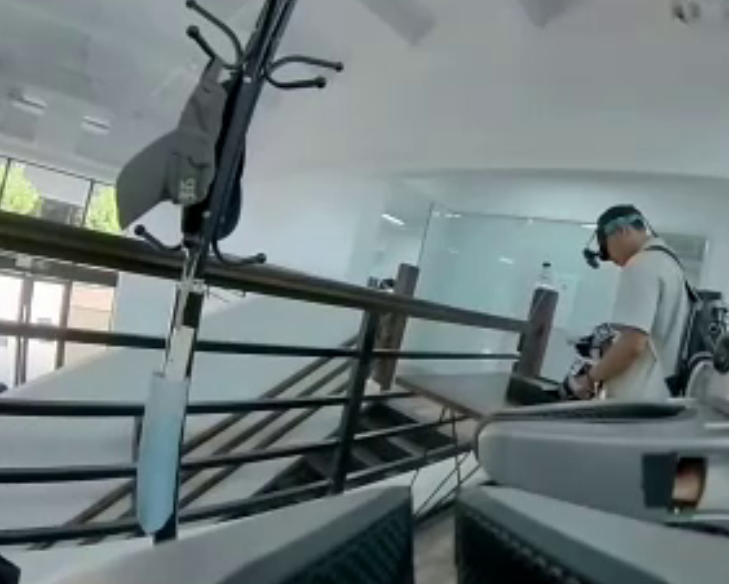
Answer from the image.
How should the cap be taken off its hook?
Grip it gently and lift it off
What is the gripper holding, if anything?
Nothing
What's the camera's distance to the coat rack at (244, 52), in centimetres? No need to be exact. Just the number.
64
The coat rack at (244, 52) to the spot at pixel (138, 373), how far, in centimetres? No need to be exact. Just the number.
222
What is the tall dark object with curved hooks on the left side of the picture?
A coat rack
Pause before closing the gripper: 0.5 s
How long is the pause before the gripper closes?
0.5 s
